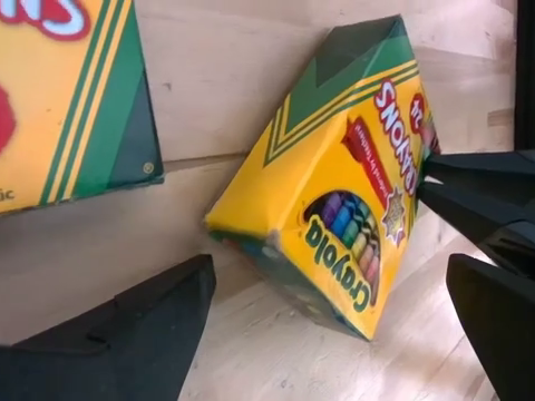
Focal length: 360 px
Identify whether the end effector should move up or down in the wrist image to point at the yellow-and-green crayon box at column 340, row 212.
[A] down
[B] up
B
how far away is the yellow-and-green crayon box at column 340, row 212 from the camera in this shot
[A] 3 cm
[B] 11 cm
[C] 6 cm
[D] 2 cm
B
